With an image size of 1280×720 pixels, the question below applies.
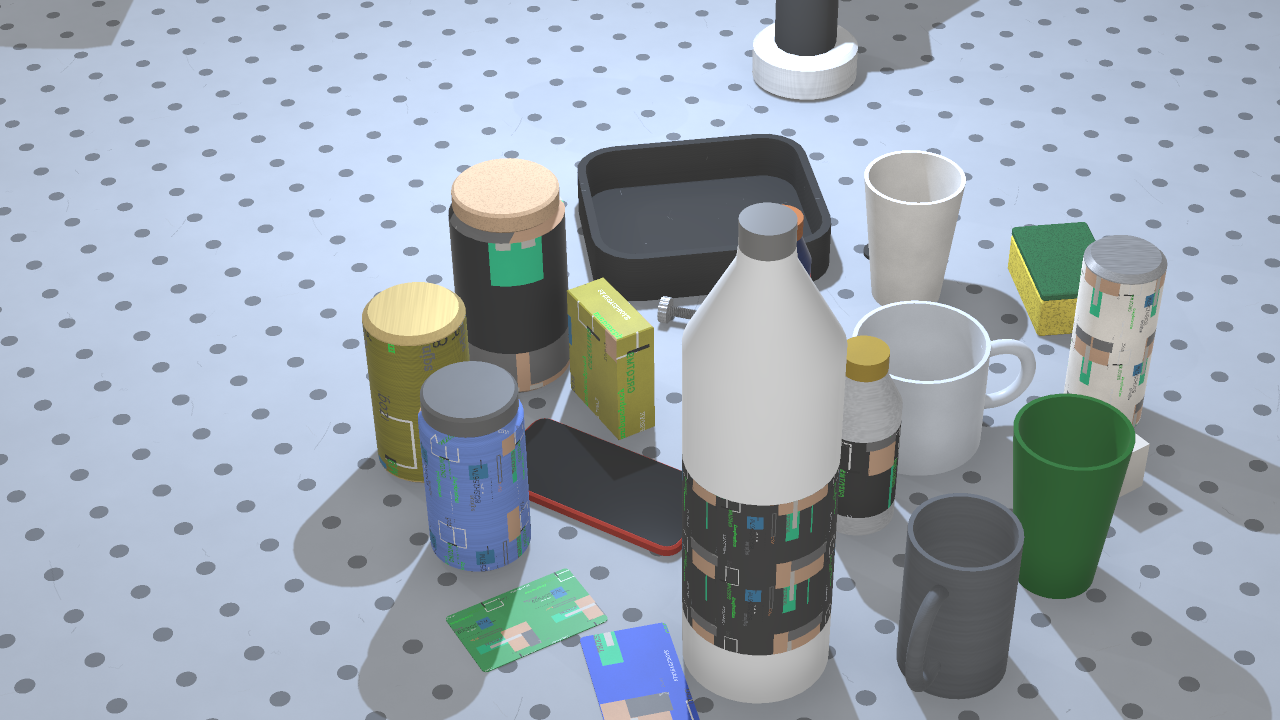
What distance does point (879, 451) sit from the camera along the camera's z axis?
1.27 metres

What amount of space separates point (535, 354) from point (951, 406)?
0.29 metres

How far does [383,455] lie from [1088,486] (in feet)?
1.51

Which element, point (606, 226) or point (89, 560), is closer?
point (89, 560)

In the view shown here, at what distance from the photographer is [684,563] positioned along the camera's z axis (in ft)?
3.87

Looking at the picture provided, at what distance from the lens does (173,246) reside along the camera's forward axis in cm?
158.3

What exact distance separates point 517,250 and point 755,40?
486 millimetres

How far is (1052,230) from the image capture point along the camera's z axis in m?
1.52

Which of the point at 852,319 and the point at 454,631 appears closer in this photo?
the point at 454,631

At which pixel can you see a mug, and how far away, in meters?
[958,600], 1.154 meters

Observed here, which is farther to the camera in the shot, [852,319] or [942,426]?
[852,319]

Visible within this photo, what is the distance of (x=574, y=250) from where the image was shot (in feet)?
5.16

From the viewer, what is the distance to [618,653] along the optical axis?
1234mm

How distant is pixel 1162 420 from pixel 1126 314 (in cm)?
11.6

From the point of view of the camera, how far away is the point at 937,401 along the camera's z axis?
132.2 centimetres

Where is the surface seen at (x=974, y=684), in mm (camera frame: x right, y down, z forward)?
(195, 189, 1197)

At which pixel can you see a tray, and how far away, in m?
[689, 209], 1.608 m

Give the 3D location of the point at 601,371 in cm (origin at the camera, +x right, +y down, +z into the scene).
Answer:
(-2.6, 0.8, 137.8)

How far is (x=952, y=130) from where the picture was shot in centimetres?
170.1
